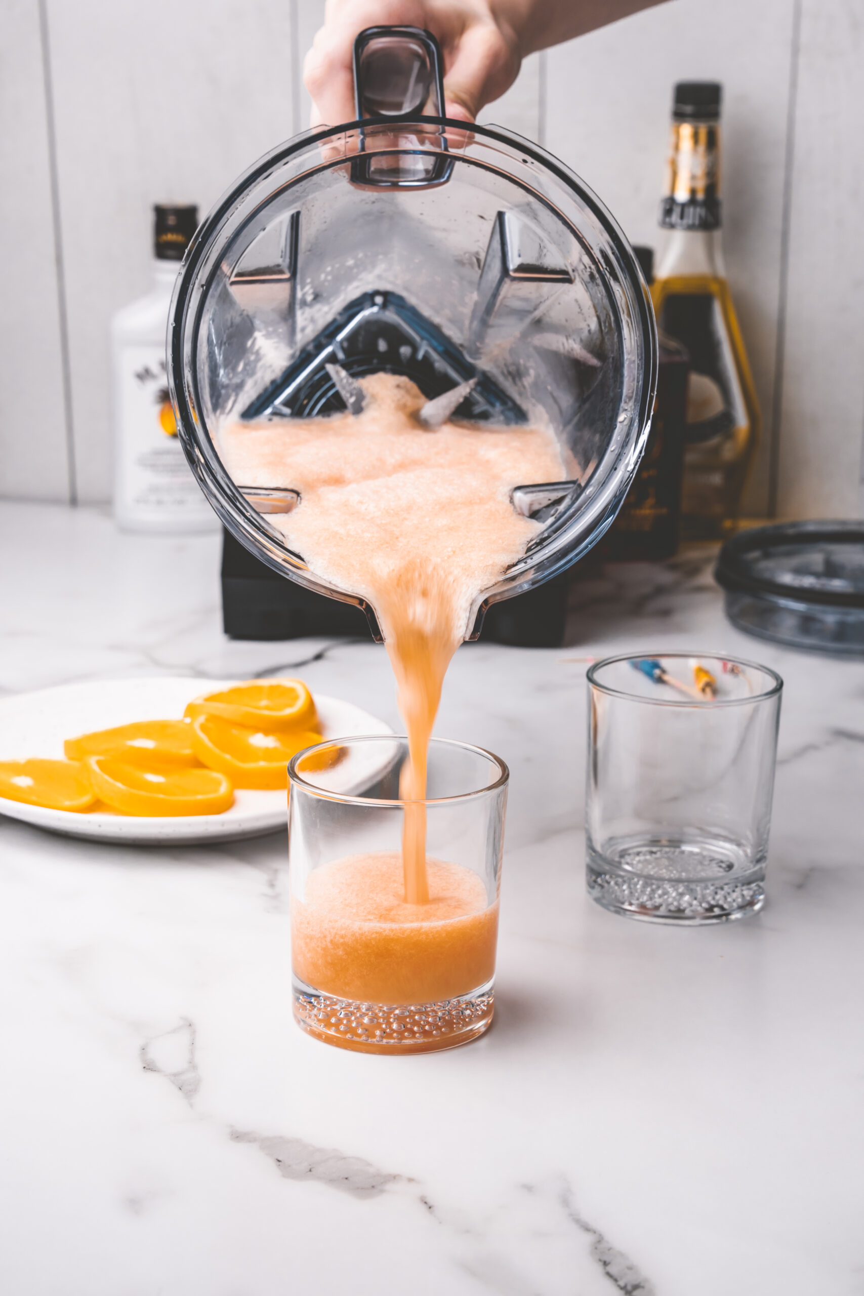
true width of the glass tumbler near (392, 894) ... 7 cm
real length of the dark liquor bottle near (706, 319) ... 30 cm
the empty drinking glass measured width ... 7 cm
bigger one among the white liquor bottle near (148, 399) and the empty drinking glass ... the white liquor bottle
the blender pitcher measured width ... 19 cm
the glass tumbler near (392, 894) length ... 11 cm
